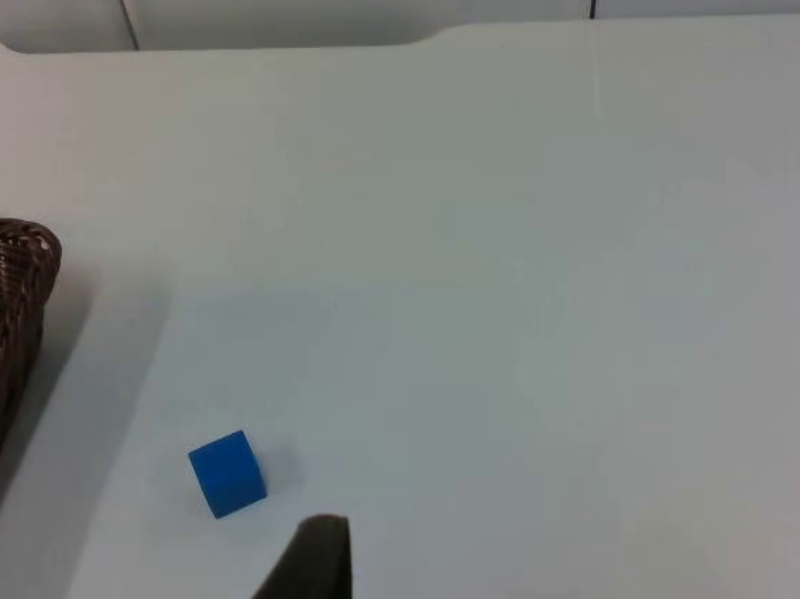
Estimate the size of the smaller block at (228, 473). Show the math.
Real span ≈ 3.7 cm
Opposite edges: (214, 441), (243, 507)
Span in the image = √((243 - 214)² + (507 - 441)²) = 72 px
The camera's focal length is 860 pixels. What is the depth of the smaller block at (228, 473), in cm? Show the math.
Distance from the camera = focal length × real span / span in the image = 860 × 3.7 / 72 = 44.2 cm
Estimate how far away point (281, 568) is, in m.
0.099
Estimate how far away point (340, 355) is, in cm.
50.5
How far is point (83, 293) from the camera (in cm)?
55.5
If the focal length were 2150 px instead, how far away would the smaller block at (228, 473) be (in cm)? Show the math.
Distance from the camera = focal length × real span / span in the image = 2150 × 3.7 / 72 = 110.5 cm
